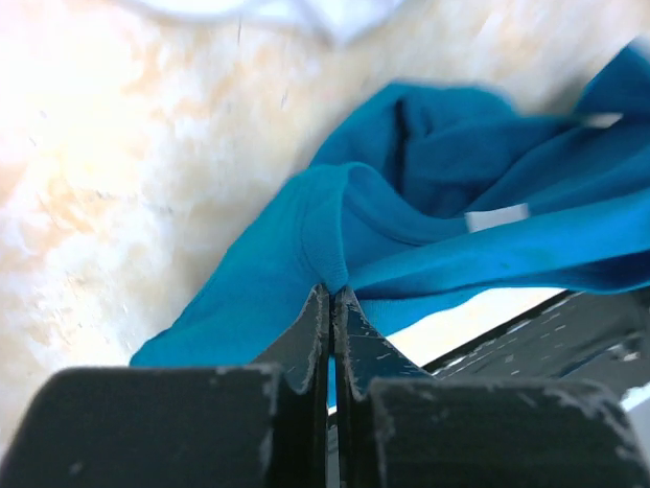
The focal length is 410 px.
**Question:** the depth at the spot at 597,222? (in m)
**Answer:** 0.189 m

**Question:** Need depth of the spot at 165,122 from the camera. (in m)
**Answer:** 0.275 m

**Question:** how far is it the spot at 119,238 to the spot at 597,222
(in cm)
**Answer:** 27.8 cm

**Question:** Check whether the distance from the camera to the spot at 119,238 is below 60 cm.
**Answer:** Yep

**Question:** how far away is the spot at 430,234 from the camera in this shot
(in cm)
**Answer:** 21.9 cm

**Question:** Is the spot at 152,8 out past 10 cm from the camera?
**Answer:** Yep

